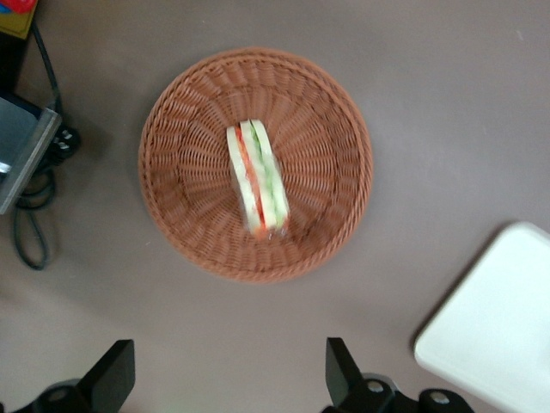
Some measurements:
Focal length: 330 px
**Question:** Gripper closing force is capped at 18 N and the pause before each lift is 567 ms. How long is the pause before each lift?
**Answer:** The pause before each lift is 567 ms.

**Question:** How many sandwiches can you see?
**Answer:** There is one sandwich.

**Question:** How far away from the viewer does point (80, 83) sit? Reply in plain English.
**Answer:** From the lens, point (80, 83) is about 44.6 cm away.

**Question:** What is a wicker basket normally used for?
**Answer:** It is normally used for holding or carrying things such as food.

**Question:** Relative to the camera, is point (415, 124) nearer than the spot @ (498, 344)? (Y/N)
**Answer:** Y

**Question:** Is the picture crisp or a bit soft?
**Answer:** A bit soft

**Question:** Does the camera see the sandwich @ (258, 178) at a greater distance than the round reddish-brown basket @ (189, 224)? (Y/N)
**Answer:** N

